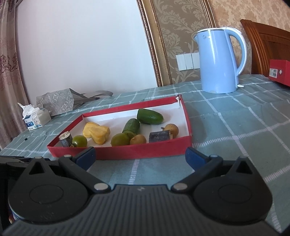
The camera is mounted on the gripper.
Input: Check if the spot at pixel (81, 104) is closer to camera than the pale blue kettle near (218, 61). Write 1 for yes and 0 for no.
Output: 0
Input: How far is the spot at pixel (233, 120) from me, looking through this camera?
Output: 0.245 m
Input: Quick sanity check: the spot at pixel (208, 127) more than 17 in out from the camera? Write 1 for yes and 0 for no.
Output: 0
